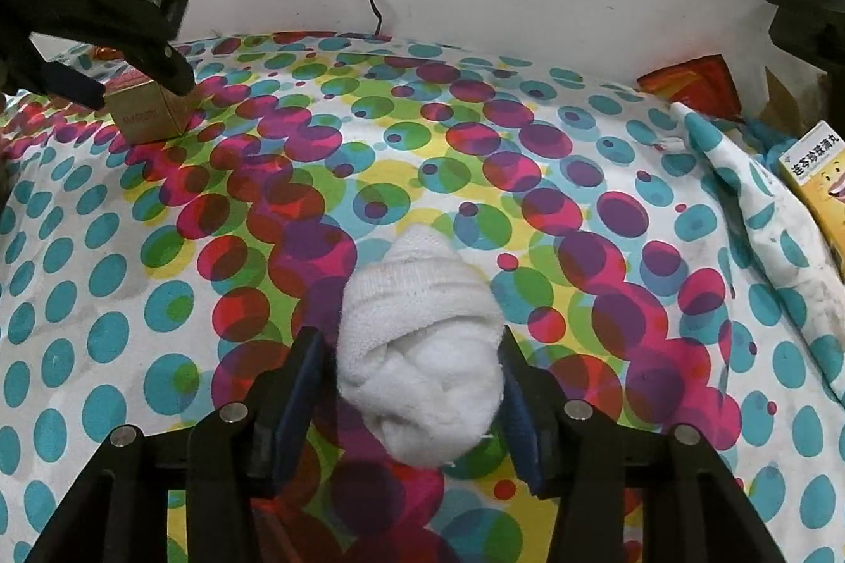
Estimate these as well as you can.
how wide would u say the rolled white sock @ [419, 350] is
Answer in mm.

47 mm.

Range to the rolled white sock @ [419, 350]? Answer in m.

0.092 m.

